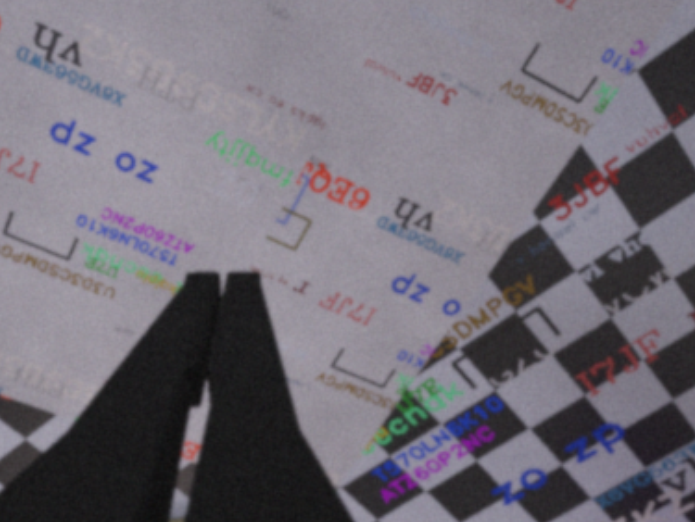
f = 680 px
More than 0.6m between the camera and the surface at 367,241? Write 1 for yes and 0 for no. 0
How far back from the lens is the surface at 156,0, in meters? 0.206m.
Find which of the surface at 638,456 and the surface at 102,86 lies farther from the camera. The surface at 638,456.
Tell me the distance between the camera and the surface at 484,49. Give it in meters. 0.223m.
